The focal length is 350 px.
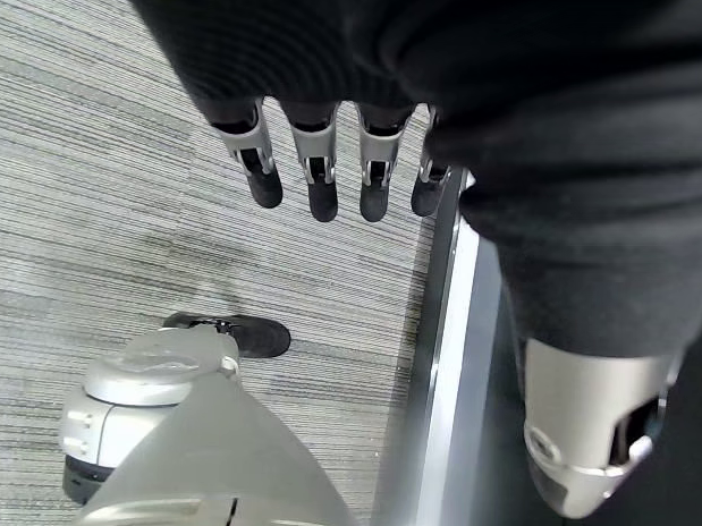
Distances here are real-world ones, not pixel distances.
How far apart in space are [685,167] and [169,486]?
14.0cm

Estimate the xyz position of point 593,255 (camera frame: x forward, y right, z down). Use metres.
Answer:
(0.051, 0.036, -0.001)

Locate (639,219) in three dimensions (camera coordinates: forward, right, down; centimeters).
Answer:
(4.7, 3.9, -0.6)

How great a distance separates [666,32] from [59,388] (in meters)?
0.642

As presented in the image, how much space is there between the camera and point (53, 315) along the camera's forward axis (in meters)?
0.482

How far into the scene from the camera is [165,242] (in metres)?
0.530

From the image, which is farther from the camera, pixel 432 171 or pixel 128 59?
pixel 128 59

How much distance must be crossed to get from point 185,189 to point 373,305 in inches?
13.87

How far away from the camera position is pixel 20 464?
459 mm

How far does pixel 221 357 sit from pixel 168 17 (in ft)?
0.857

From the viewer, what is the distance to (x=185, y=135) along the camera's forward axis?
0.548 meters

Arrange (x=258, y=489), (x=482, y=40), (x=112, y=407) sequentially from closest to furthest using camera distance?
(x=482, y=40) → (x=258, y=489) → (x=112, y=407)

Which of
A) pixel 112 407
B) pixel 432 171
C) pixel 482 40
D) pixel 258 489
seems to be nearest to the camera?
pixel 482 40

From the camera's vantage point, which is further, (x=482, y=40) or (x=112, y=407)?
(x=112, y=407)

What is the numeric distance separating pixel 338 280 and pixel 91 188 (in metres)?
0.375

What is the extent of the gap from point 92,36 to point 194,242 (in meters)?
0.308

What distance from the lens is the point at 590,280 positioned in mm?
54

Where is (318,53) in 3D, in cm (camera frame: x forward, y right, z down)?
(6.8, -0.6, -3.8)

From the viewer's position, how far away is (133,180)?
1.713 feet

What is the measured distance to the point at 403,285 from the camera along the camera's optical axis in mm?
656

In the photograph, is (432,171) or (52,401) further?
(52,401)

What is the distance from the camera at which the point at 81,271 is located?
0.495 m

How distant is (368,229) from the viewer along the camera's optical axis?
2.090 ft
